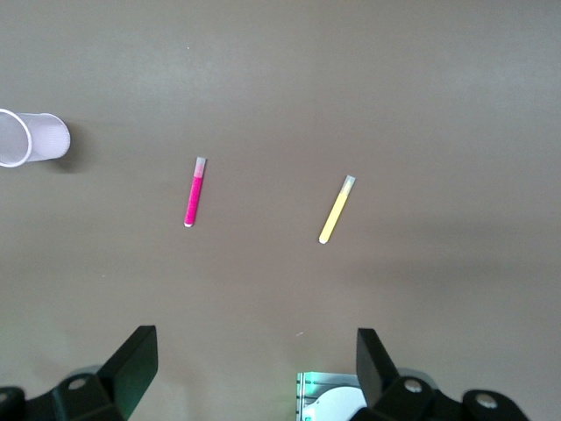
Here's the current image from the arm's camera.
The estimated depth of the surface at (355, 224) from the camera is 62 centimetres.
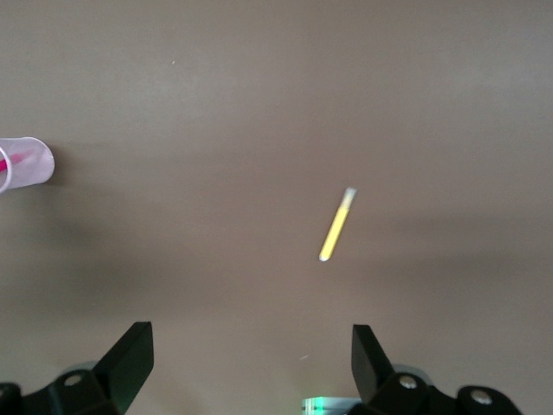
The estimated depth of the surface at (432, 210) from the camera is 56 centimetres.
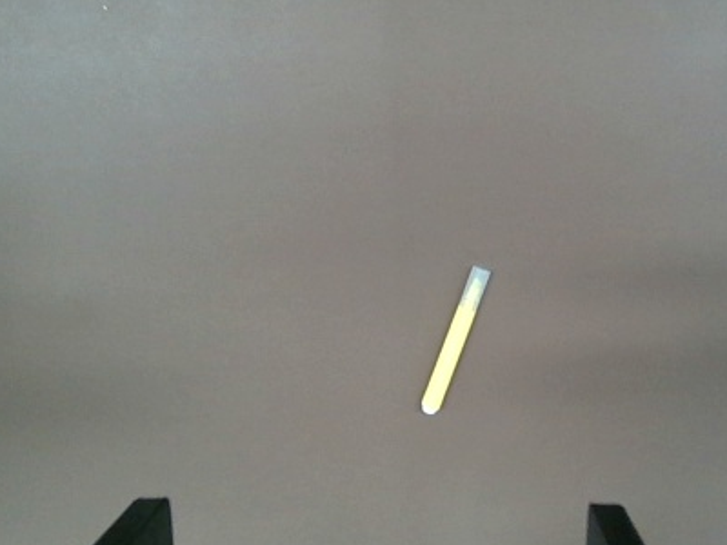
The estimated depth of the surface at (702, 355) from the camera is 57 centimetres.
